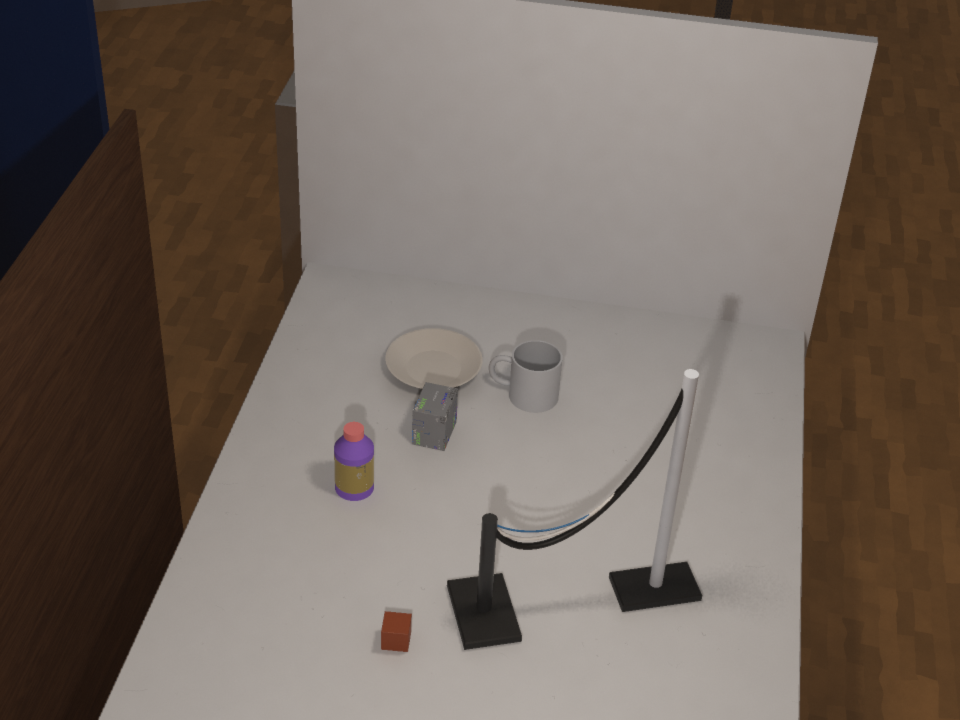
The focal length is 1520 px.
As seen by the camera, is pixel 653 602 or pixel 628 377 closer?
pixel 653 602

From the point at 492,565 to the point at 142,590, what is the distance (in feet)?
4.068

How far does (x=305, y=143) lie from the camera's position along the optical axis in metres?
2.576

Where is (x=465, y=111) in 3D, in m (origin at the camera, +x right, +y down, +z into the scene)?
(-0.024, -0.406, 2.483)

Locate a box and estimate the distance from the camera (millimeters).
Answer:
(434, 416), 2320 millimeters

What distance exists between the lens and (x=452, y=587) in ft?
6.964

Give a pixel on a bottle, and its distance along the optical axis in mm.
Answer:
(354, 463), 2219 mm

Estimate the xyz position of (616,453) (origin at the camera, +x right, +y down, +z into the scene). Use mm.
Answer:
(214, 146, 2374)

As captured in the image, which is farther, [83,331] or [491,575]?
[83,331]

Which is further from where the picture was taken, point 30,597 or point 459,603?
point 30,597

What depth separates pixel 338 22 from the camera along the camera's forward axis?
242.2 centimetres

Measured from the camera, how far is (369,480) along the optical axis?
2257 millimetres

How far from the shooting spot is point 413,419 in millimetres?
2335

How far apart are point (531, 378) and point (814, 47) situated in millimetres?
667

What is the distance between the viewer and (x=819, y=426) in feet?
11.909

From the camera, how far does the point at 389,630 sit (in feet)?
6.657

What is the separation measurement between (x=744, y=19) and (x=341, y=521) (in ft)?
11.636

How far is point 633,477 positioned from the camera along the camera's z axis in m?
1.992

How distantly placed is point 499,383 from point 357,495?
13.25 inches
